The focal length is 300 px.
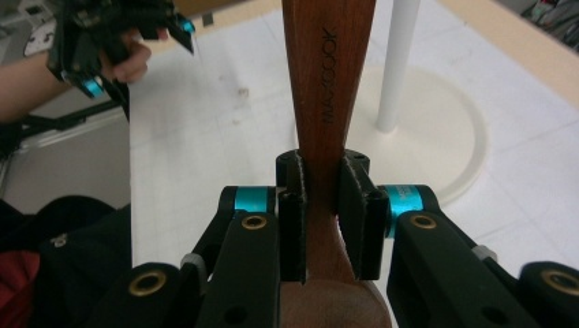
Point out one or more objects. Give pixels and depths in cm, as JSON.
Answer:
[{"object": "handle", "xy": [329, 82], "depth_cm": 7.0}]

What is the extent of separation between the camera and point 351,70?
0.069 metres

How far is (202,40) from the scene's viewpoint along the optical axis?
503 millimetres

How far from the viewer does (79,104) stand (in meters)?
1.456

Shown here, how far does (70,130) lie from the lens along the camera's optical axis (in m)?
1.395

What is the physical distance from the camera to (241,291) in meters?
0.048

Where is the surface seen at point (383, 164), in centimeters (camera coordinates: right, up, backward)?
(9.5, -0.1, -30.2)

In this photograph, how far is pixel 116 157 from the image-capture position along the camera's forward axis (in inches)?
48.89

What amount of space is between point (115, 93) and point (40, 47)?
1.929 meters

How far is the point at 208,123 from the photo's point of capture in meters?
0.393

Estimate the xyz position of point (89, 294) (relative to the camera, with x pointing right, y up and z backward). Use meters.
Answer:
(-0.264, -0.173, -0.390)

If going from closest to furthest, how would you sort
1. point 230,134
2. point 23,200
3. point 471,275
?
point 471,275
point 230,134
point 23,200

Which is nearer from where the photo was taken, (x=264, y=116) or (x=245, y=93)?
(x=264, y=116)

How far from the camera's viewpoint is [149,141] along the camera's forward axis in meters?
0.393

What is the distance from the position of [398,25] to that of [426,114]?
131 millimetres

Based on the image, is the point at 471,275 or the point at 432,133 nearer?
the point at 471,275

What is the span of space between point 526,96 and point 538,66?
65 millimetres
